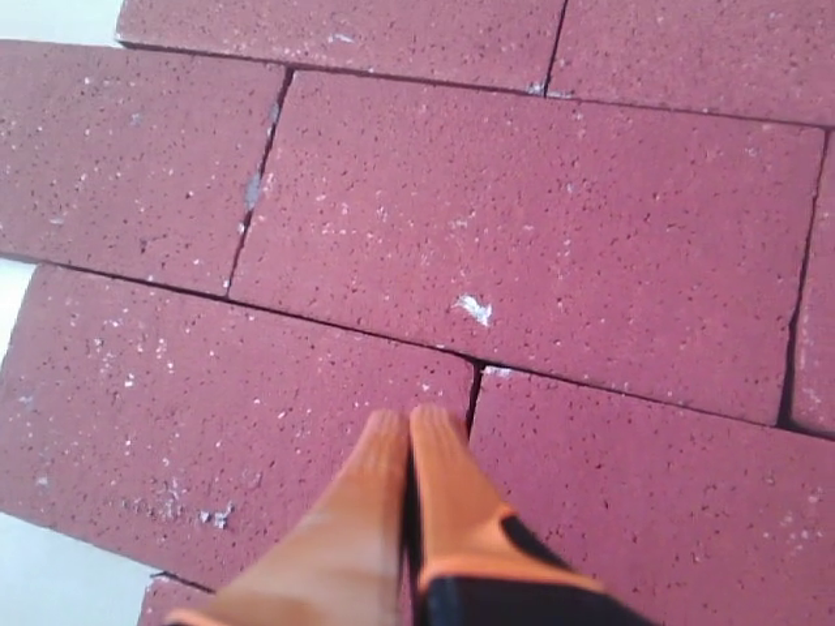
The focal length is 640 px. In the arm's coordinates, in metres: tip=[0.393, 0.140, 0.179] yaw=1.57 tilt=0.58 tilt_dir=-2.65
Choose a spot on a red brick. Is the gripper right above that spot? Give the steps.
Red brick: at (158, 410)
Where the gripper would land: (513, 418)
Offset right in the picture ~ -0.165 m
Offset up in the picture ~ -0.002 m
Picture right, in the arm's axes = (cos(yaw), sin(yaw)) = (cos(1.57), sin(1.57)) = (0.001, 1.000)
Picture up, in the arm's axes = (-sin(yaw), cos(yaw)) = (-1.000, 0.001)
Move = offset right * picture right + offset up * picture up = -0.165 * (0.001, 1.000) + (-0.002) * (-1.000, 0.001) = (0.002, -0.165) m
New position = tip + move = (0.393, 0.140) + (0.002, -0.165) = (0.395, -0.025) m
Distance to move = sqrt(0.002**2 + (-0.165)**2) = 0.165 m
Lined up (within 0.02 m)? 0.165 >= 0.02, so no
